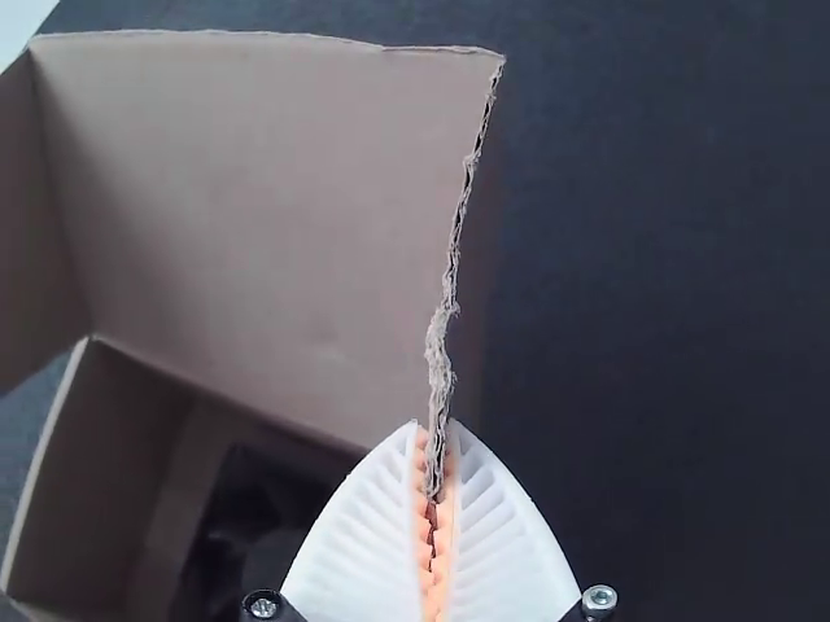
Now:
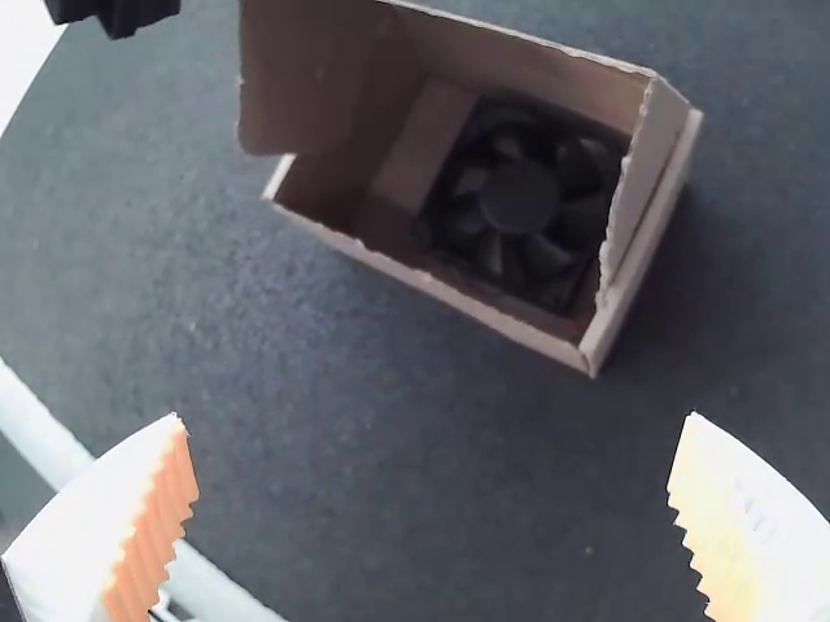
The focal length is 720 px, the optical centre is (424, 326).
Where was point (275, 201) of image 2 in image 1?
[10, 596]
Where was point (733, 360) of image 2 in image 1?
out of view
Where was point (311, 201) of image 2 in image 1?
[60, 583]
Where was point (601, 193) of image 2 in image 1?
hidden
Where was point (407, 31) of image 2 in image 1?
[133, 362]
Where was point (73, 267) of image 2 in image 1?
out of view
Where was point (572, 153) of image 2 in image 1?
hidden
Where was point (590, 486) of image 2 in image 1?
out of view
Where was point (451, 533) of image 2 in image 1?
out of view
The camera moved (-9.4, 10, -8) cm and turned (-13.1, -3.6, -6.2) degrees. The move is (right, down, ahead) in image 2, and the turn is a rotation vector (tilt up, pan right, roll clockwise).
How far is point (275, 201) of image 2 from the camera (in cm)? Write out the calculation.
In image 1: (10, 596)
Lens distortion: too large to triangulate
Depth ≈ 33.5 cm
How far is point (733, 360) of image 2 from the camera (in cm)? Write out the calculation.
In image 1: out of view, so can't triangulate
Depth ≈ 35.2 cm
